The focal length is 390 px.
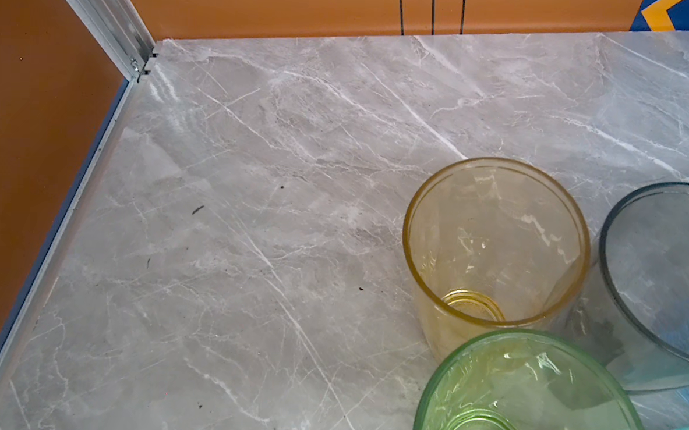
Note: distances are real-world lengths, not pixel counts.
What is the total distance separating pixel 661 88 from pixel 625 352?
1.147ft

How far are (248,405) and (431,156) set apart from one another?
9.97 inches

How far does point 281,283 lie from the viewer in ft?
1.099

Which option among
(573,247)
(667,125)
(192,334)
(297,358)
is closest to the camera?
(573,247)

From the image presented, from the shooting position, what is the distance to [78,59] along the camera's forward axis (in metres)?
0.513

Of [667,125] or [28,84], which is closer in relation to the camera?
[667,125]

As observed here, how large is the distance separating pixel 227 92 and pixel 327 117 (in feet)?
0.396

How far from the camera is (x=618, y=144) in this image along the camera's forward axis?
1.135ft

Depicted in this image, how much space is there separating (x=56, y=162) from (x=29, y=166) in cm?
3.0

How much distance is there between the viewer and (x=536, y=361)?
0.145 m

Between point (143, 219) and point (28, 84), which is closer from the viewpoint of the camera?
point (143, 219)

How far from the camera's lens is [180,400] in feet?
0.982

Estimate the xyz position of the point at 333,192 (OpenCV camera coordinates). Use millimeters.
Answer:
(-8, -18, 374)

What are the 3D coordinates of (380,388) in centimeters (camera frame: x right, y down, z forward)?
(2.6, 11.8, 27.4)

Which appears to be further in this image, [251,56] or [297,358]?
[251,56]

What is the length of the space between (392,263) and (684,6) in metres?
0.447

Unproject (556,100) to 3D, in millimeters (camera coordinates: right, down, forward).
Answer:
(219, -111, 386)

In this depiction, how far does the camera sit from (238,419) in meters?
0.283

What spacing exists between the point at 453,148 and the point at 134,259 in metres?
0.303

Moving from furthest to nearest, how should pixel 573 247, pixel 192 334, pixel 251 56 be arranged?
pixel 251 56 > pixel 192 334 > pixel 573 247

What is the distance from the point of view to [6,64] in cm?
43.5

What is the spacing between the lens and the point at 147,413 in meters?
0.299

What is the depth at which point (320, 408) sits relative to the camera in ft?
0.903
